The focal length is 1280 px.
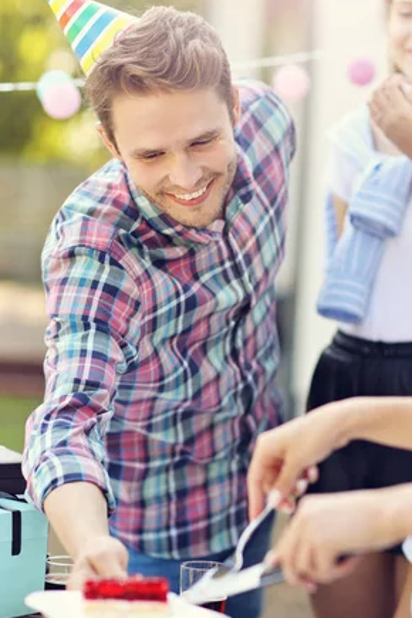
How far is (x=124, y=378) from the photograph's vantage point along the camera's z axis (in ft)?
7.81

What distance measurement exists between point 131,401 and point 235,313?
0.87 ft

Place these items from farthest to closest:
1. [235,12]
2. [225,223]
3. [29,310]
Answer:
[29,310] > [235,12] > [225,223]

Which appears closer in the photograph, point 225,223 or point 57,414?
point 57,414

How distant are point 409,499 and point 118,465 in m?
1.30

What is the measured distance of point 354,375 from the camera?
2.70 metres

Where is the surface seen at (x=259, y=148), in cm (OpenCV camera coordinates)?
(11, -33, 264)

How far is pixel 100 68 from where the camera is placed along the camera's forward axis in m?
2.12

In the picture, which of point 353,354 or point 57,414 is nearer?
point 57,414

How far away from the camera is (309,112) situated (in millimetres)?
4949

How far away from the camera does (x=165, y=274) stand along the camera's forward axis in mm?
2292

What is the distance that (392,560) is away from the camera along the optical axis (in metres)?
2.71

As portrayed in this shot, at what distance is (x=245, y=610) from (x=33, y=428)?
3.39ft

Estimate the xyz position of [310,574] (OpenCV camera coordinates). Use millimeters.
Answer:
(109, 279, 1341)

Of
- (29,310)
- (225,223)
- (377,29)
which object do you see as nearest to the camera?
(225,223)

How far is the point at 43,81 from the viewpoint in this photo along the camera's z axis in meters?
3.24

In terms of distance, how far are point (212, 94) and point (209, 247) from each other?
0.34 metres

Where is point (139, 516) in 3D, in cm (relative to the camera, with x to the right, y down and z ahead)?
(-13, 42, 259)

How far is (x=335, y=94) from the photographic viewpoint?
185 inches

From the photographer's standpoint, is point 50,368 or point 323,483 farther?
point 323,483

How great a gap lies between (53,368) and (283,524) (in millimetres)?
4780

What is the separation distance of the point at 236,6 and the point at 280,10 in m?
0.67

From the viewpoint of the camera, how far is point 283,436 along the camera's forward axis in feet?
5.30
